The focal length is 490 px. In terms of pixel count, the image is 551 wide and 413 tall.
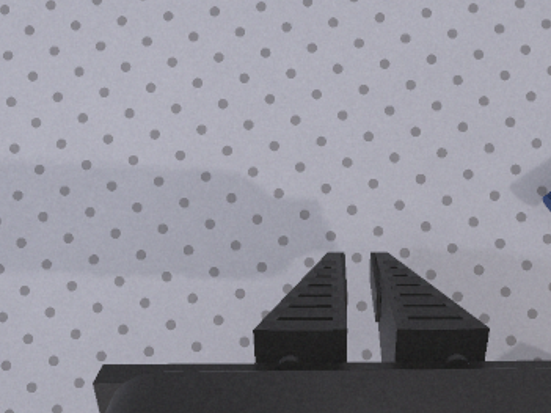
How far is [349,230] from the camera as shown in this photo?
17.2cm

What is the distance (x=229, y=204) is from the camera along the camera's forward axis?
17.7 centimetres

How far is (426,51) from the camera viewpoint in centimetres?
16.3

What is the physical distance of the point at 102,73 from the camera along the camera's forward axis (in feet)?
0.589

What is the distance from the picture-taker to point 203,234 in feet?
0.586

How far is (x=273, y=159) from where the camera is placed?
173 millimetres

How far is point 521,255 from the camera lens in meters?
0.164

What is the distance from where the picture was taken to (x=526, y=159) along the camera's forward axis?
0.530ft
